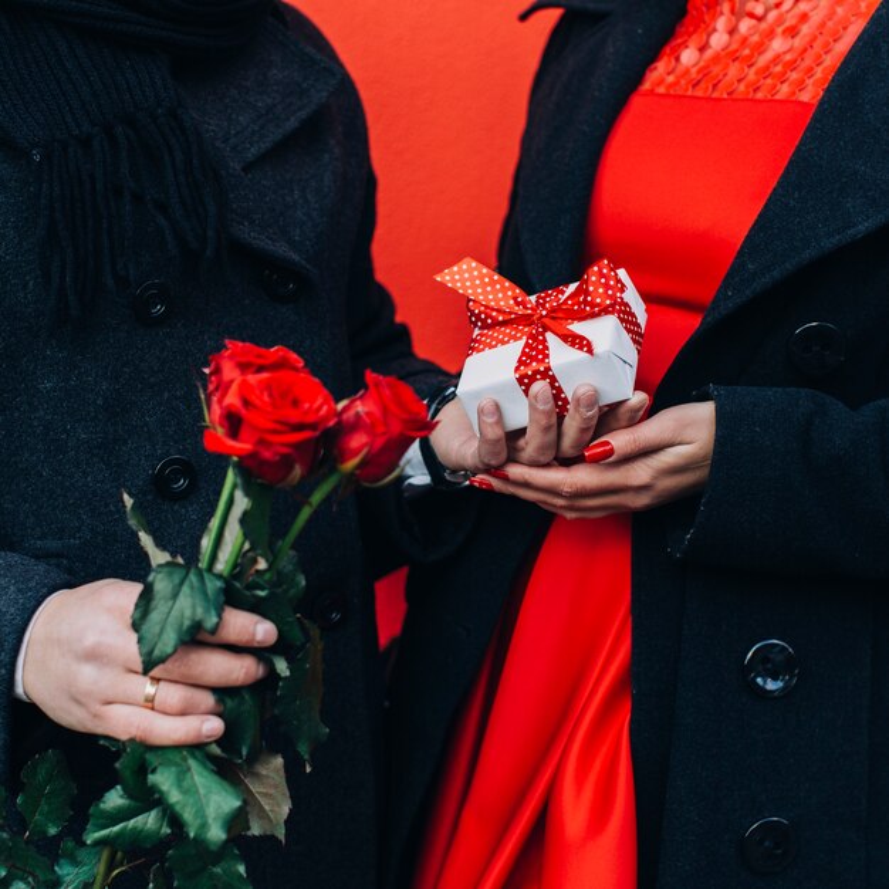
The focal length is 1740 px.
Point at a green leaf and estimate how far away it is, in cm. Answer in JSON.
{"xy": [303, 697], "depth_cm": 91.0}
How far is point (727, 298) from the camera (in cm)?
108.0
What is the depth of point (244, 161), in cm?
111.2
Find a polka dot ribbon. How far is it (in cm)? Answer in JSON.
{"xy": [538, 315], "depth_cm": 105.1}
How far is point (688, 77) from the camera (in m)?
1.204
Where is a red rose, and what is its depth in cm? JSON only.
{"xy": [267, 412], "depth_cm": 80.3}
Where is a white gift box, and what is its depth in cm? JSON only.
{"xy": [564, 365], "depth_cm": 102.5}
